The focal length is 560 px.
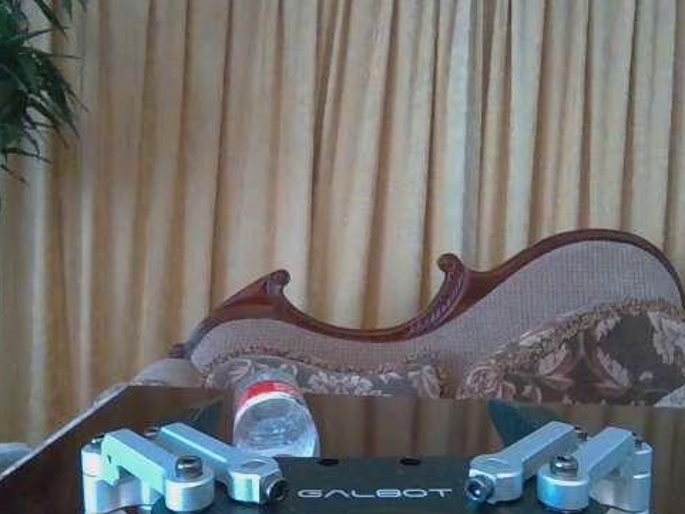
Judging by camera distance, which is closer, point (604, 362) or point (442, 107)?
point (604, 362)

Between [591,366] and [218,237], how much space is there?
149.3 centimetres

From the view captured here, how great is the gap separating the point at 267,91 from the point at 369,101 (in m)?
0.43

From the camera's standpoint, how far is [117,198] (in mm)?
2305

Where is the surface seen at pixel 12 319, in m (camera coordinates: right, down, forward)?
(-1.377, 0.261, 2.283)

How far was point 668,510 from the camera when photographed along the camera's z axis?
40.1cm

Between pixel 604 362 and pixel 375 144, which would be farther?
pixel 375 144

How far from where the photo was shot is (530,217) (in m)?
2.43

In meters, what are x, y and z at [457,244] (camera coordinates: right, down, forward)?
(0.470, -0.051, 2.308)

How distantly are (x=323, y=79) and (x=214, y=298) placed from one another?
1021 millimetres

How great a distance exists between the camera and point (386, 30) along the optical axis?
235.4 cm

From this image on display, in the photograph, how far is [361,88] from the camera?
7.763 ft

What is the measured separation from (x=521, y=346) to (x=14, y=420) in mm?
2062

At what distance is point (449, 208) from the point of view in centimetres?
234.7

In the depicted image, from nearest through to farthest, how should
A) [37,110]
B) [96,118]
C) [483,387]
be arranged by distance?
1. [483,387]
2. [37,110]
3. [96,118]

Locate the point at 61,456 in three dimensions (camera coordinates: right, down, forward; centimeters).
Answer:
(-22.9, 16.3, 44.4)

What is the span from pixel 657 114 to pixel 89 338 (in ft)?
8.39

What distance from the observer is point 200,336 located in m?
1.77

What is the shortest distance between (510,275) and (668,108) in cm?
122.0

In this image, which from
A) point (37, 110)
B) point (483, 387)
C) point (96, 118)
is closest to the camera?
point (483, 387)

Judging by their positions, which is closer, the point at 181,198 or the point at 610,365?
the point at 610,365

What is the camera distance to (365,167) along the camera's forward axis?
235.9cm

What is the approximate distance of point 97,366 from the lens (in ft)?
7.49
